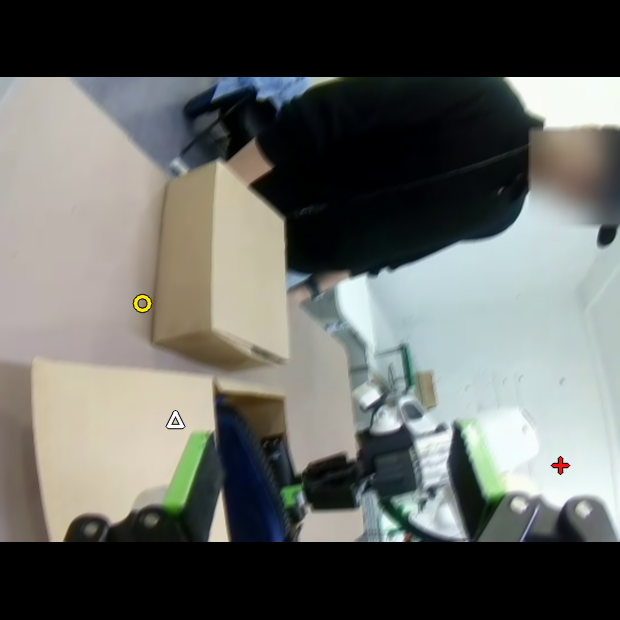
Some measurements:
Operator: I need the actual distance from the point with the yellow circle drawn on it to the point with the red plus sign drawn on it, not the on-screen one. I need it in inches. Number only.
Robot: 139.6
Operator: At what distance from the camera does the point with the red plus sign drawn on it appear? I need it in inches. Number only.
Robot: 112.2
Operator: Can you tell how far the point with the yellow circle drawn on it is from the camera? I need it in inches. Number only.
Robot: 18.2
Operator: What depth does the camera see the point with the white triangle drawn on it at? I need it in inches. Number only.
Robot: 14.2
